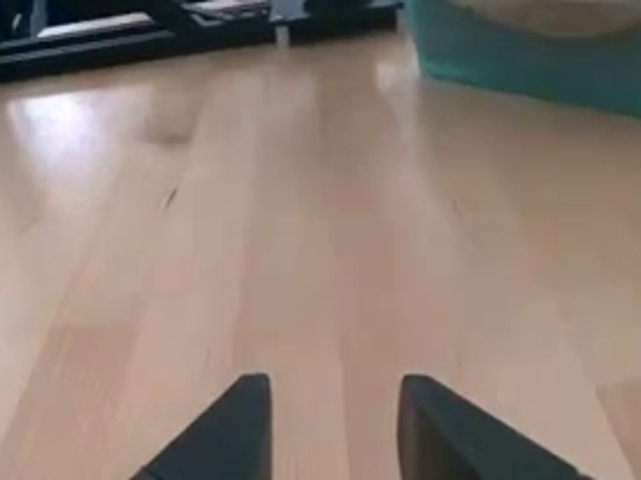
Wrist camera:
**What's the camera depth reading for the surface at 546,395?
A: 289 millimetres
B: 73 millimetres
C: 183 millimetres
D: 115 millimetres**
A

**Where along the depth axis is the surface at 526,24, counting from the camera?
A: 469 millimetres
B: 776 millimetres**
A

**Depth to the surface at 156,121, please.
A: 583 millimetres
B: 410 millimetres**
A

